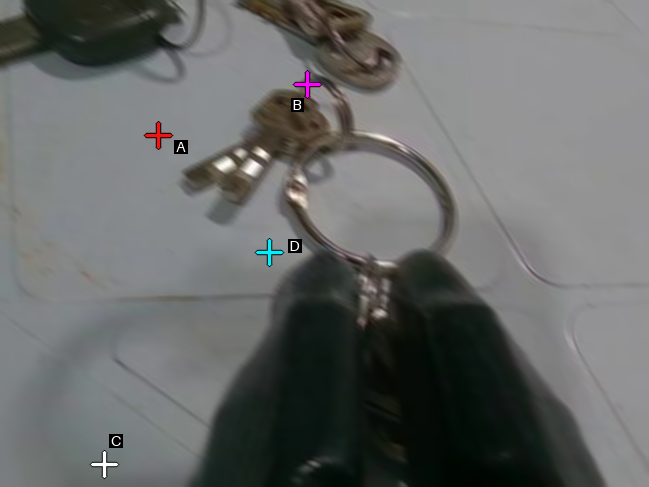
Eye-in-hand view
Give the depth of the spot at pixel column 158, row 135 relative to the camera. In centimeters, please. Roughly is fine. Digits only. 14
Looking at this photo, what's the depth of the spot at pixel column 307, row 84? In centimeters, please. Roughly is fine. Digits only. 15
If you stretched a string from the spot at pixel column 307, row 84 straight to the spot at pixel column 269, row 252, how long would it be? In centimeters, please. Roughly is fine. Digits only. 5
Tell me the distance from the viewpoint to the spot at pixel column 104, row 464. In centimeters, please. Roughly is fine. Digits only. 9
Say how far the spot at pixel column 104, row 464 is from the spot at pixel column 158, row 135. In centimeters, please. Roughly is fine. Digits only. 8
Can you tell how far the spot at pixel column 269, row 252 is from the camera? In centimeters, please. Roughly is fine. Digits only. 12
